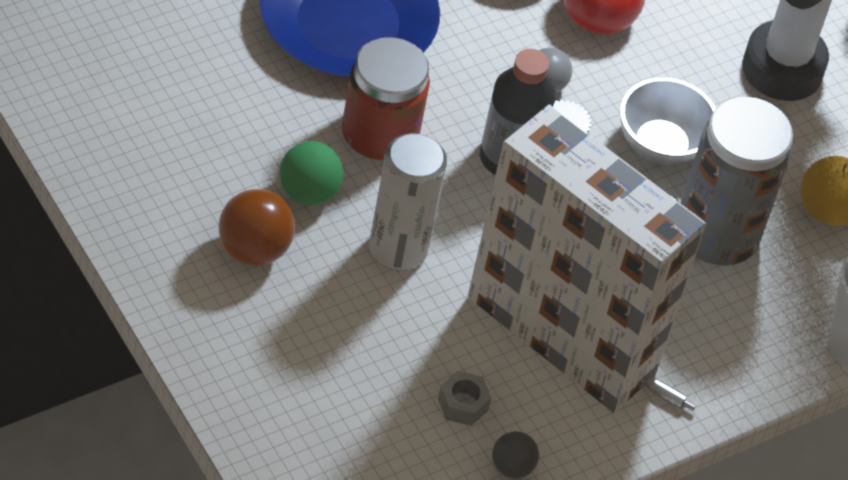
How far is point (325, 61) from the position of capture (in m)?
2.799

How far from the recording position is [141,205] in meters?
2.688

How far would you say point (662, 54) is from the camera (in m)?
2.873

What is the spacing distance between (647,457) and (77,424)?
1.237 metres

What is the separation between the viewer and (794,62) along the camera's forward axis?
283.4cm

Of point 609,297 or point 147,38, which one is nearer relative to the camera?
point 609,297

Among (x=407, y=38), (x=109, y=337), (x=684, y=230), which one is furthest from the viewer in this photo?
(x=109, y=337)

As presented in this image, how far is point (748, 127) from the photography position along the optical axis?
2.631 m

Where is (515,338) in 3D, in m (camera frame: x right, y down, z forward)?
(0.080, 0.086, 2.652)

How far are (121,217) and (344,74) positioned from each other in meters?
0.255

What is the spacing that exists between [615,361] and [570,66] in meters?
0.354

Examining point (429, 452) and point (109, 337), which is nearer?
point (429, 452)

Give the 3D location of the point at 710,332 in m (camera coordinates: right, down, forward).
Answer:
(0.252, 0.081, 2.683)

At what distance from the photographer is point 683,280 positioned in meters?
2.527

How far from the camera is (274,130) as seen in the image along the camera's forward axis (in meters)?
2.758

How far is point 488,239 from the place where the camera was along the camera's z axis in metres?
2.597

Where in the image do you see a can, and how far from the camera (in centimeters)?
(407, 201), 259.8 centimeters

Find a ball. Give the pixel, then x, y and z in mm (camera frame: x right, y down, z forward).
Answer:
[311, 173], at (-99, -58, 2669)

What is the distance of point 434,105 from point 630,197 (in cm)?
36.8
